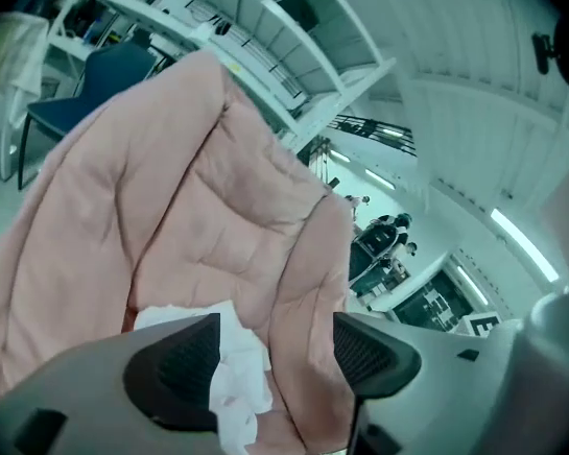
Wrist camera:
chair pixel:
<206, 201>
